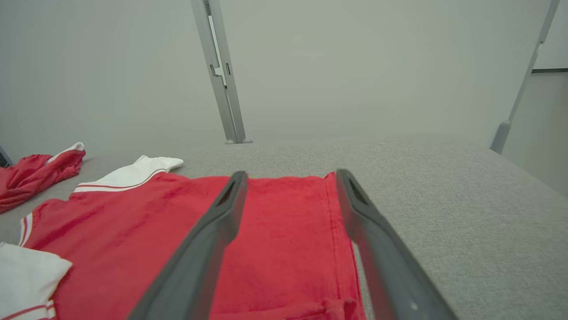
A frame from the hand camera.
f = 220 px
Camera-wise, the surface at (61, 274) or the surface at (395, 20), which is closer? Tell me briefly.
The nearer one is the surface at (61, 274).
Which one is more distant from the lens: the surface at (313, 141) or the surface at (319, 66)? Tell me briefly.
The surface at (319, 66) is more distant.
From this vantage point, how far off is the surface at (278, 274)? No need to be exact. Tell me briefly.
206 mm, roughly.
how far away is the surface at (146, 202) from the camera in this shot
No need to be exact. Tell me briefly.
Its depth is about 295 mm.
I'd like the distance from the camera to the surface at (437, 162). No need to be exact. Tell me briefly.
I'd say 346 mm.
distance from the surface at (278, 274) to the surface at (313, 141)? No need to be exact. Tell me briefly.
Around 295 mm, point to point.
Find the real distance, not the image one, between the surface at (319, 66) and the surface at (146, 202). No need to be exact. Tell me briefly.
That's roughly 605 mm.
